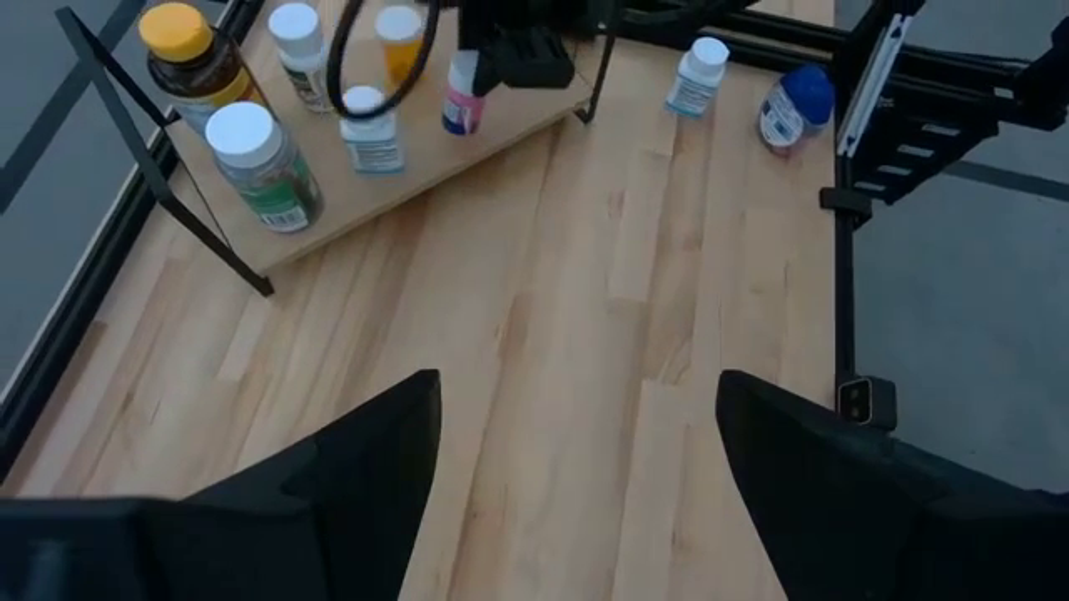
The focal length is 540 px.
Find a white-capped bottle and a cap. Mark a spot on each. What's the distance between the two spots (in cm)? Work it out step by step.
White-capped bottle: pixel (369, 136), depth ~ 47.9 cm
Cap: pixel (243, 132), depth ~ 40.8 cm
Gap in the image plane ~ 7.7 cm
Depth gap = 47.9 - 40.8 = 7.1 cm
Straight-line distance = sqrt(gap in the image plane**2 + depth gap**2) = sqrt(7.7**2 + 7.1**2) = 10.5 cm
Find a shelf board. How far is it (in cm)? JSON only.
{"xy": [521, 111], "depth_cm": 57.8}
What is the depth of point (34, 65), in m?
1.618
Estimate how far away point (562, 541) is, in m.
0.475
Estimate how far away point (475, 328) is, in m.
0.537
